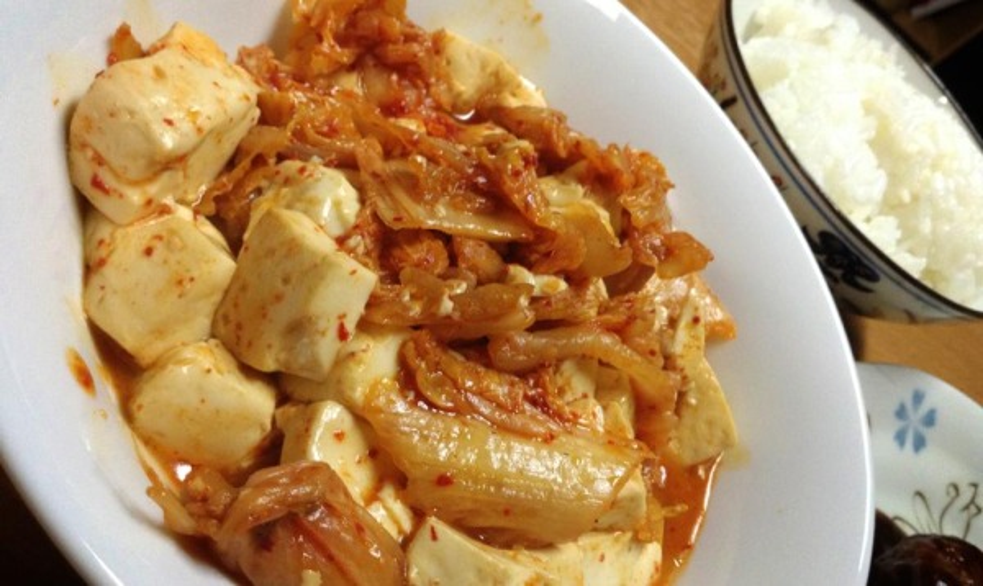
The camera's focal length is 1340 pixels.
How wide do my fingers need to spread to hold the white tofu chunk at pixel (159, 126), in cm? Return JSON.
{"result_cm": 3.3}
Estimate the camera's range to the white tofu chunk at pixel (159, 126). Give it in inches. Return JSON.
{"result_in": 11.2}
